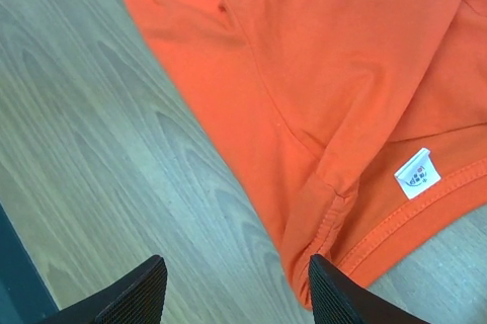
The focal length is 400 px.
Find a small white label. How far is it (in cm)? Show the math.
Location: (417, 175)
Edges: (400, 185), (433, 163)
Span in the image = √((433 − 400)² + (185 − 163)²) = 40 px
Physical span ≈ 2.6 cm
Distance from the camera = focal length × physical span / span in the image = 400 × 2.6 / 40 = 26.0 cm
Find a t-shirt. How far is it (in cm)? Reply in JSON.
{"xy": [375, 101], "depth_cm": 27.8}
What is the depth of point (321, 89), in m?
0.296
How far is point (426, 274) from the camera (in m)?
0.272
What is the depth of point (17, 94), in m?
0.396
